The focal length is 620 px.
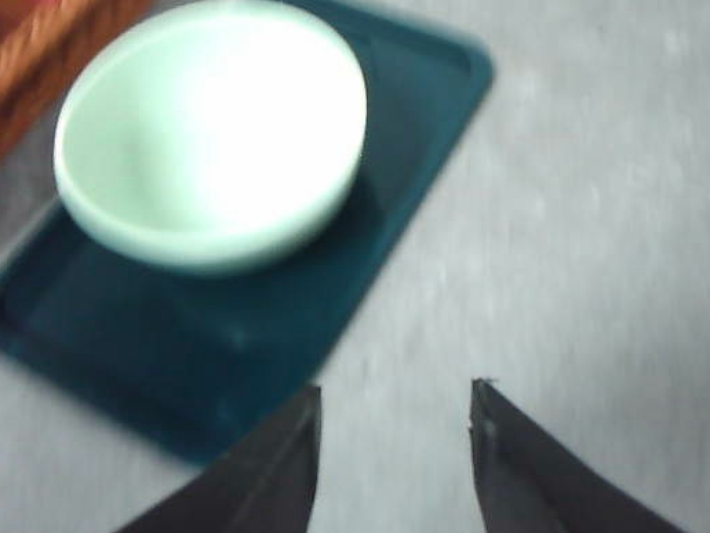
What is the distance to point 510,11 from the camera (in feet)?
1.196

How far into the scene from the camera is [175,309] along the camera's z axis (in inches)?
11.78

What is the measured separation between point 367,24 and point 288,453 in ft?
1.050

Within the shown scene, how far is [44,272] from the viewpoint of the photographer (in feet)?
1.034

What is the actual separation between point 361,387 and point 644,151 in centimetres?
18.9

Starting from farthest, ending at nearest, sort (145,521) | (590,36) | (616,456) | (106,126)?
(590,36) → (106,126) → (616,456) → (145,521)

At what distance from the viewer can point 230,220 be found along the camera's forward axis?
0.314 meters

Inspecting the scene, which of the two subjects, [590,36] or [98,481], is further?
[590,36]

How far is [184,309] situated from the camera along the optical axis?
299mm

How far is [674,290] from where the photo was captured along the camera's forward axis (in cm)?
28.0

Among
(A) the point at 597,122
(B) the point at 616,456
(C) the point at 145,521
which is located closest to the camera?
(C) the point at 145,521

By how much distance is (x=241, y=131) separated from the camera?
322mm

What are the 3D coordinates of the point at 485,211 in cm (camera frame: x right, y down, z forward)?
(6.6, -2.7, 30.9)

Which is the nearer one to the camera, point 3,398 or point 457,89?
point 3,398

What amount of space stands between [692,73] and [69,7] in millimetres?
327

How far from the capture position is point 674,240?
291 millimetres

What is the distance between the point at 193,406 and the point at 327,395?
0.057 metres

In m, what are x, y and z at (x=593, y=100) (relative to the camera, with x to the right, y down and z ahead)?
(0.130, -0.090, 0.331)

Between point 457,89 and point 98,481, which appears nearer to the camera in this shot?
point 98,481

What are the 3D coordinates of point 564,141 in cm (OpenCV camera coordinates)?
(11.0, -6.6, 32.1)

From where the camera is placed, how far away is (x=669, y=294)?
0.917ft

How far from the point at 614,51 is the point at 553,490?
0.325 metres

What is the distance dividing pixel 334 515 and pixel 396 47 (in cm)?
25.0
